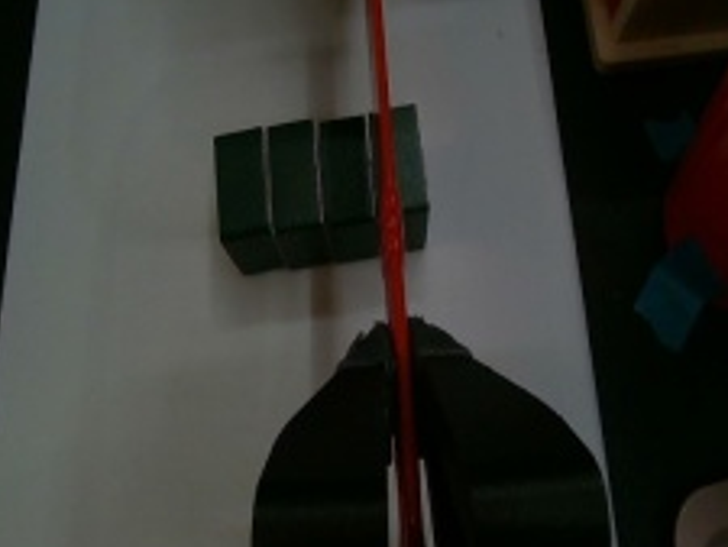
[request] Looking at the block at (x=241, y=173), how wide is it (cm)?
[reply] 2.2 cm
